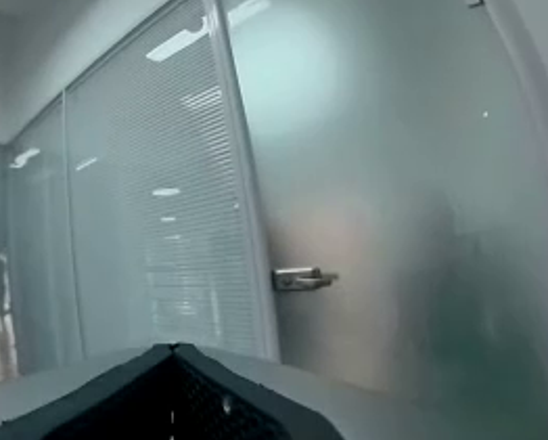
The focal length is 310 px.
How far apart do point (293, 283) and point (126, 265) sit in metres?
0.787

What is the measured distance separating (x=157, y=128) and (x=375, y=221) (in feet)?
2.989

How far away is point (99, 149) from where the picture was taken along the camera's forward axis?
1.391 m

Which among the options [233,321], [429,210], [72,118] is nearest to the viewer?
[429,210]

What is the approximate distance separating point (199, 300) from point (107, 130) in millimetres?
942

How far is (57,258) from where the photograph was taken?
156.8 cm

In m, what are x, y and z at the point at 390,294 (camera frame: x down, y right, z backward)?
(0.207, 0.331, -0.924)

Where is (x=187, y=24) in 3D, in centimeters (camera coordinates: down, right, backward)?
(-82.9, -32.0, -115.6)

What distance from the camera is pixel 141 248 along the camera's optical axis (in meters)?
1.296

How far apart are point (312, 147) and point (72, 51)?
158.2 cm

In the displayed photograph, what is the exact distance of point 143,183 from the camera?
1.279m

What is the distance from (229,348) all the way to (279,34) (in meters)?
1.128

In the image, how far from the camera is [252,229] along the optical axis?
3.519 ft

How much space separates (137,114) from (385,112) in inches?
40.18

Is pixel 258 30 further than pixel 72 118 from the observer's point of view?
No

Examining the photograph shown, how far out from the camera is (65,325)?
1558 millimetres

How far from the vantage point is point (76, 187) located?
1.480 meters

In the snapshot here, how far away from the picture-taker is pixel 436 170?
2.829 ft

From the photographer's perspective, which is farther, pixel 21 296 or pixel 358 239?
pixel 21 296

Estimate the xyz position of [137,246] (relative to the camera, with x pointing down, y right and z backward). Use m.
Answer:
(0.125, -0.595, -1.305)

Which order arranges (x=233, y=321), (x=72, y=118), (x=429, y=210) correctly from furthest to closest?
(x=72, y=118)
(x=233, y=321)
(x=429, y=210)

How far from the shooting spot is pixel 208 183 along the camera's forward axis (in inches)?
45.27

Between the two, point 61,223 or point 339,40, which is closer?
point 339,40
